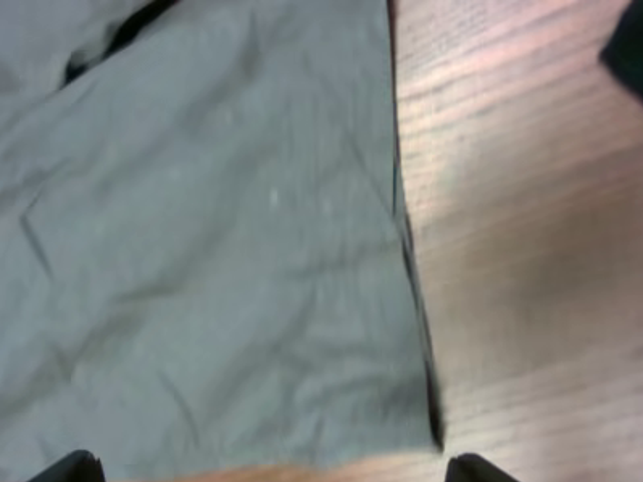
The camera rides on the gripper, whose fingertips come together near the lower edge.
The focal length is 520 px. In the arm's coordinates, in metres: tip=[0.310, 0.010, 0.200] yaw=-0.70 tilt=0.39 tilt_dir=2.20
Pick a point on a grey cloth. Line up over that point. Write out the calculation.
Grey cloth: at (132, 228)
Spot straight below the gripper: (418, 233)
Gap right in the picture ≈ -0.186 m
Gap up in the picture ≈ -0.015 m
Picture right, in the arm's axes = (cos(yaw), sin(yaw)) = (cos(-0.70), sin(-0.70)) = (0.765, -0.644)
Picture up, in the arm's axes = (-sin(yaw), cos(yaw)) = (0.644, 0.765)
Move = gap right × picture right + gap up × picture up = -0.186 × (0.765, -0.644) + (-0.015) × (0.644, 0.765) = (-0.152, 0.108) m
New position = tip + move = (0.310, 0.010) + (-0.152, 0.108) = (0.158, 0.118) m
Length of the move = √((-0.152)² + 0.108²) = 0.186 m
Lined up already (within 0.02 m)? 0.186 ≥ 0.02, so no
